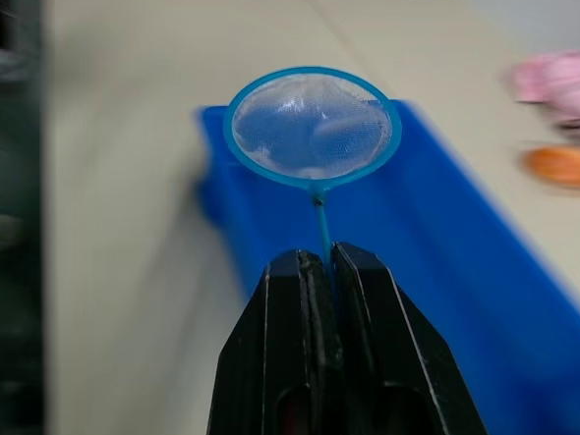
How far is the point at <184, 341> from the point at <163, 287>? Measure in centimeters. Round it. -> Straight line: 4 cm.
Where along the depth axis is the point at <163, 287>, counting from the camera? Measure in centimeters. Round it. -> I'd say 26 cm.
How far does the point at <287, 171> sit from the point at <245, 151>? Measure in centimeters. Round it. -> Straight line: 2 cm.
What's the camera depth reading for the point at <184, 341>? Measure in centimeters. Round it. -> Approximately 24 cm.
